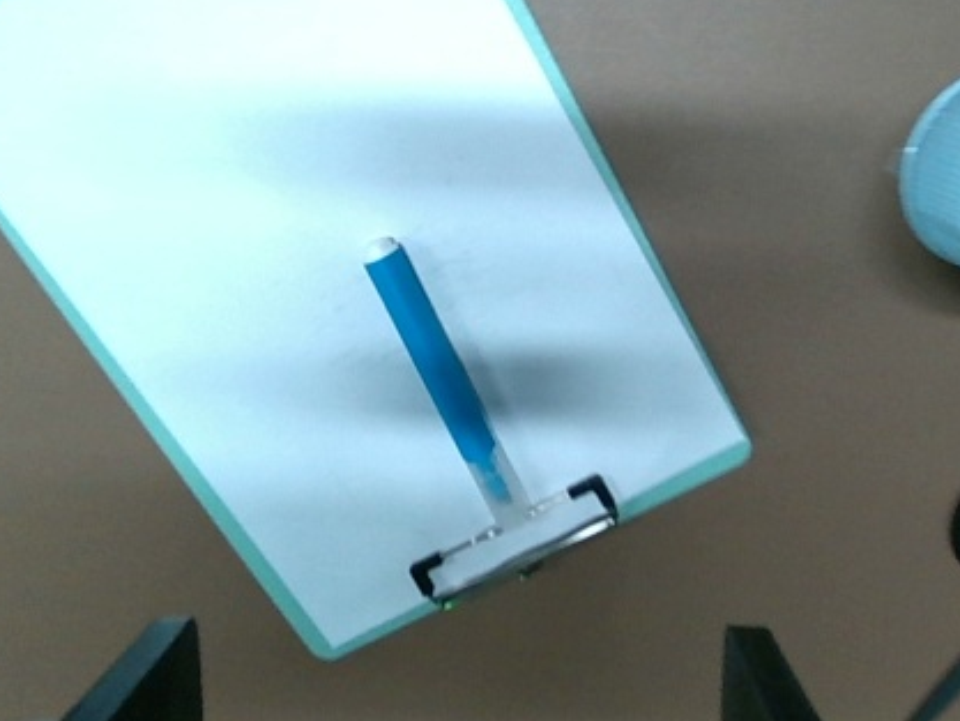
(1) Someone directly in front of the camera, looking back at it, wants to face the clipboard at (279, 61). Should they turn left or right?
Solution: Right
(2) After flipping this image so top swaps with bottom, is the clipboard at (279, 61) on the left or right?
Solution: Left
